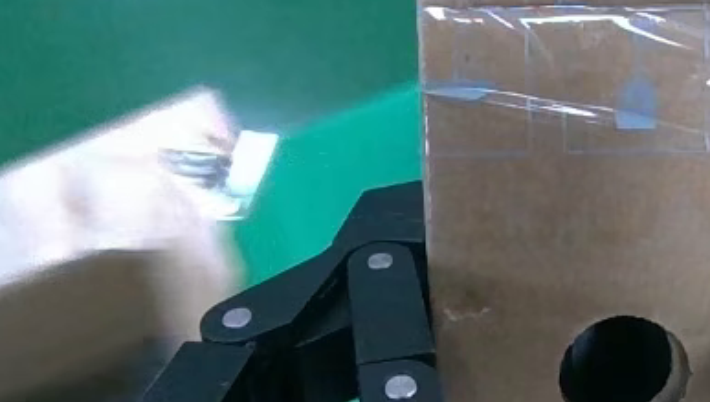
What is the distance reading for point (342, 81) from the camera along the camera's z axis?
2.041 ft

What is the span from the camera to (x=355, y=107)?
0.618 meters

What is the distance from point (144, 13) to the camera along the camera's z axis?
641mm

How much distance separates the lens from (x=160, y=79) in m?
0.629

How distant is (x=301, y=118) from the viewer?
618mm

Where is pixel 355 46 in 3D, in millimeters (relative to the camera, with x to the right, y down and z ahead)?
(2, -120, 627)

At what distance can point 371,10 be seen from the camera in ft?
2.077

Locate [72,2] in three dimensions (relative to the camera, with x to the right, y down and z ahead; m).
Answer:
(-0.209, -0.152, 0.647)

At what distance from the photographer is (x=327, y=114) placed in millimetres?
617

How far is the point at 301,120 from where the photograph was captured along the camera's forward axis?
617 millimetres

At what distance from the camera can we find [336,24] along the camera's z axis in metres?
0.631
